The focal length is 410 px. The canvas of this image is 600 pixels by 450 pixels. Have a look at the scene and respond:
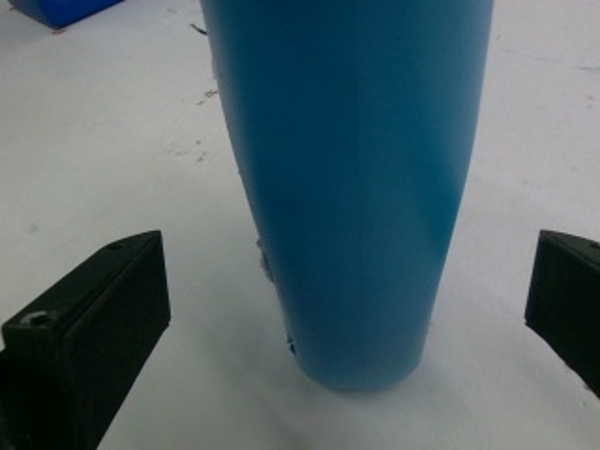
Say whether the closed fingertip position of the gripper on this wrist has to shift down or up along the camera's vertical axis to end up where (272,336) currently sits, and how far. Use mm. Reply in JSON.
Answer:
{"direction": "down", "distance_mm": 34}

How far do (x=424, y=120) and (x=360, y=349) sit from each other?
0.06 m

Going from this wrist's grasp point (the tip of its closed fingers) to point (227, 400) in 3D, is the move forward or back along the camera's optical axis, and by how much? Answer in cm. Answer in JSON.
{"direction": "forward", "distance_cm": 2.4}

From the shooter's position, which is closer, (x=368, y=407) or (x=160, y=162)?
(x=368, y=407)

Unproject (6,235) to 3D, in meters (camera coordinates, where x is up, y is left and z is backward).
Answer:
(-0.005, 0.141, -0.199)

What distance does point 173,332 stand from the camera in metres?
0.15

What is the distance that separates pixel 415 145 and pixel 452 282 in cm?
10.1

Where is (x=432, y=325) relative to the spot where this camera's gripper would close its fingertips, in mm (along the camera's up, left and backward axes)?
(-29, -35, -31)

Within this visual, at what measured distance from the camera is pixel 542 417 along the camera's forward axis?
0.12 meters

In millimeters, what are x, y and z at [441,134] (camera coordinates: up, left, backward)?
(15, -23, -67)

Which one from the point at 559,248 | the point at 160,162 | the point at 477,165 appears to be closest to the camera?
the point at 559,248

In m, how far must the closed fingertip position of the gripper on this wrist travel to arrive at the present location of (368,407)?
0.06

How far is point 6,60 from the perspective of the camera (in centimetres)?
32.1

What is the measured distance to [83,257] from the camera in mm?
184

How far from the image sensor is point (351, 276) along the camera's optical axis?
8.4 centimetres

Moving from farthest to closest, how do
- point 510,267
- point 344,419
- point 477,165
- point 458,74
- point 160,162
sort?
point 160,162
point 477,165
point 510,267
point 344,419
point 458,74

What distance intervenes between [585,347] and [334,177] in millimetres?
61

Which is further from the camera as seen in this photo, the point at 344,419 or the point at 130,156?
the point at 130,156

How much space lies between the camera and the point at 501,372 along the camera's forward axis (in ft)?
0.42

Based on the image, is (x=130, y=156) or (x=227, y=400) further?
(x=130, y=156)

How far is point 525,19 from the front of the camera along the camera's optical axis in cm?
26.4

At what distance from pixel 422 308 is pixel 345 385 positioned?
0.04 m

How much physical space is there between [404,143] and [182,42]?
0.942 feet

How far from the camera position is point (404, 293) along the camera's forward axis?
92 mm

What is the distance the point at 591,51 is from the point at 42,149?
32.7 cm

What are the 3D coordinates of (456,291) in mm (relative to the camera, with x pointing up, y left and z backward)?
(-25, -58, -149)

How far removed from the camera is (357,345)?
10.4 centimetres
